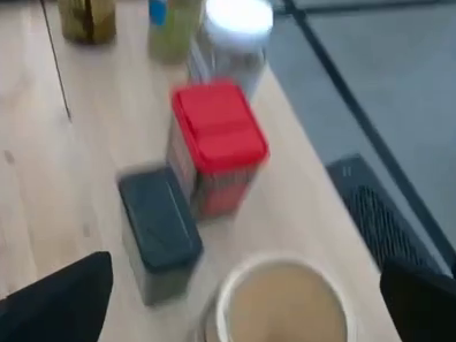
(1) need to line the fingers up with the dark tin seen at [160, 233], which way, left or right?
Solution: left
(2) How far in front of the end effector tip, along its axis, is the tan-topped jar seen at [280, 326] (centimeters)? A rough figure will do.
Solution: approximately 3 centimeters
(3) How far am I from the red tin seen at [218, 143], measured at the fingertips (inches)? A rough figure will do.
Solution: approximately 5 inches
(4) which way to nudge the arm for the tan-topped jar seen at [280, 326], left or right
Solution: right
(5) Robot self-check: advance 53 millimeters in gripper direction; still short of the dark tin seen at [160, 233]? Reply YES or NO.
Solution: YES
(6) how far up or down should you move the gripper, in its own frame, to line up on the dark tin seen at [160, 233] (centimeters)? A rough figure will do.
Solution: 2 centimeters down
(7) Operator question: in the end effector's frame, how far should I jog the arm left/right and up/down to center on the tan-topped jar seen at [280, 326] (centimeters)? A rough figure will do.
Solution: 2 centimeters right, 4 centimeters down
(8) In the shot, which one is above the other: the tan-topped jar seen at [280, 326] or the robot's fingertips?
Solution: the robot's fingertips
